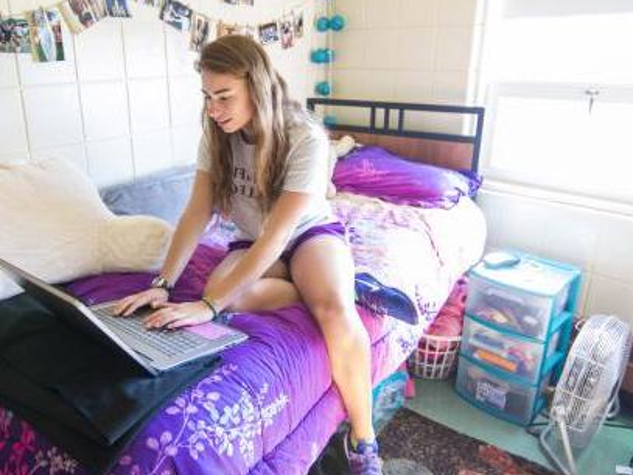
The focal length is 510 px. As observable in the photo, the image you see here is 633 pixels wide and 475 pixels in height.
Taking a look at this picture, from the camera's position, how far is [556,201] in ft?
7.45

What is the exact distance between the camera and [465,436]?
1828 mm

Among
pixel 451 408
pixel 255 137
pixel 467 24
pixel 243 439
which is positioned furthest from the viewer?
pixel 467 24

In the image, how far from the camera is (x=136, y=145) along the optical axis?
1.93 meters

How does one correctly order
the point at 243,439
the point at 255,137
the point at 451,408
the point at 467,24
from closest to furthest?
the point at 243,439 < the point at 255,137 < the point at 451,408 < the point at 467,24

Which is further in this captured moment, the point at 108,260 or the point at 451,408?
the point at 451,408

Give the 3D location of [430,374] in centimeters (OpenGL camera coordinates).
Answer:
(43, -54, -213)

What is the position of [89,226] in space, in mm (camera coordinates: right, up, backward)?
(-697, 33, -1485)

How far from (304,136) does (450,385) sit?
4.10ft

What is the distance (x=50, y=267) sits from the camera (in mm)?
1382

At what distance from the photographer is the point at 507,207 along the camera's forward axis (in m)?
2.40

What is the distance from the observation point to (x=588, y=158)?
2320 mm

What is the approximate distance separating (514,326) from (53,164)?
1.63 m

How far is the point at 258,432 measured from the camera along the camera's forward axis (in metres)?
1.05

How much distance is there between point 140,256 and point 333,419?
71cm

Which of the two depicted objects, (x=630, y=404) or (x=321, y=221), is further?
(x=630, y=404)

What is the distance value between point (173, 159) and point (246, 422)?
1389mm

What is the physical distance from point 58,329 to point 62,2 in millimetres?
1102

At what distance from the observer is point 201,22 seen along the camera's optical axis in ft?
6.73

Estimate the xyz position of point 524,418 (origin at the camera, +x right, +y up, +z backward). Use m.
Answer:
(0.70, -0.62, -1.91)

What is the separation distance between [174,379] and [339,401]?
0.54m

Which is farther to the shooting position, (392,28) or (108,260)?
(392,28)

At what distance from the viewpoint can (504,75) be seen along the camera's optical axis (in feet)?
8.16
